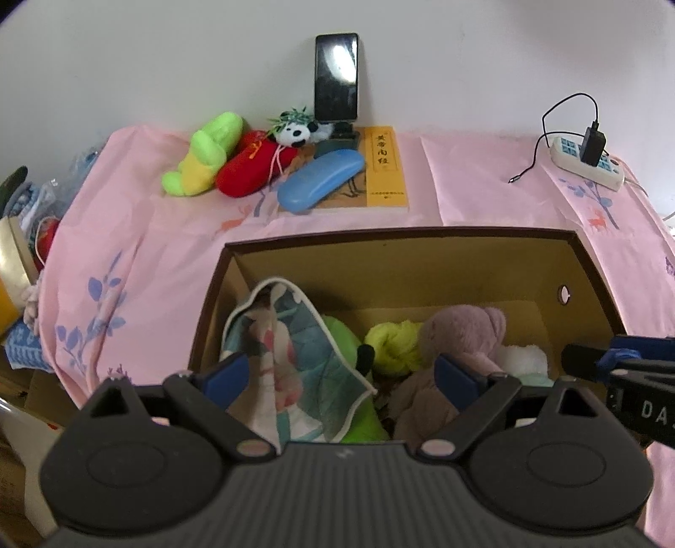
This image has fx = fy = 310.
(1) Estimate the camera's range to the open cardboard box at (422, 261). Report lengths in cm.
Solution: Roughly 26.9 centimetres.
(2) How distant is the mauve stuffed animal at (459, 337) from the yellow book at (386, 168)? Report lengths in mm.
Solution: Best guess: 343 millimetres.
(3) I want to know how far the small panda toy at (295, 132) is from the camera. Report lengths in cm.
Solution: Depth: 47.1 centimetres.
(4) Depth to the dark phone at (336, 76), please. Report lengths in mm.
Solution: Depth: 438 millimetres.
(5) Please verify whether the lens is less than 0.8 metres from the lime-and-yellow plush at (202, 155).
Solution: Yes.
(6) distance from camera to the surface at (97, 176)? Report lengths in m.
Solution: About 0.438 metres from the camera.
